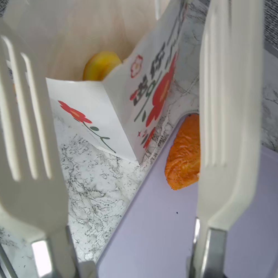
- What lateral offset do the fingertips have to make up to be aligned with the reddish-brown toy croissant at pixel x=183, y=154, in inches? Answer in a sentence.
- The left/right gap between the gripper fingers and the reddish-brown toy croissant at pixel x=183, y=154 measures 3.5 inches to the right.
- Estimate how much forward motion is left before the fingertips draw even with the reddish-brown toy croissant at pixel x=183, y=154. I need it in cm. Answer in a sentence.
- Looking down the gripper's axis, the fingertips are behind the reddish-brown toy croissant at pixel x=183, y=154 by 24.4 centimeters.
